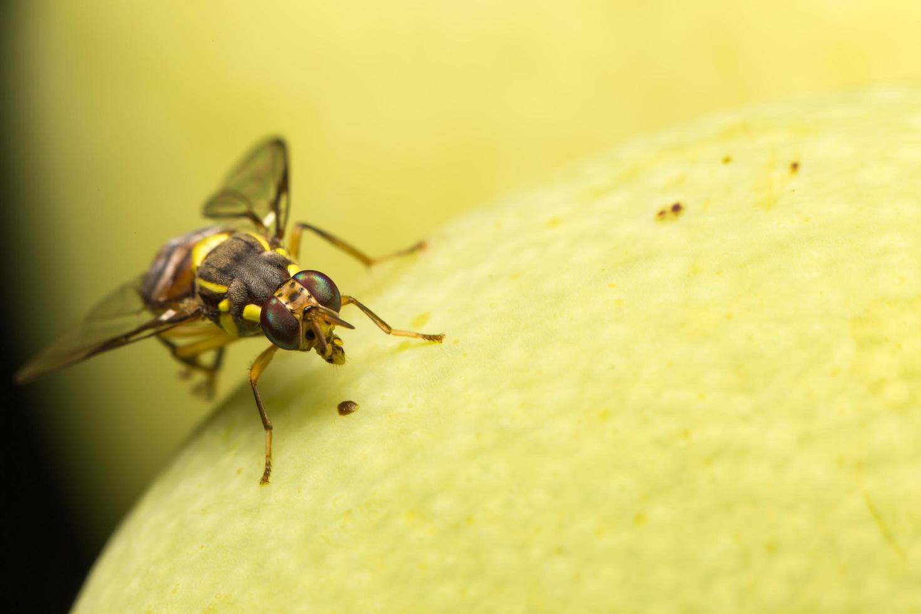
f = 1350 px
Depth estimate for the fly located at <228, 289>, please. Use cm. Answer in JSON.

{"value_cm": 3.1}

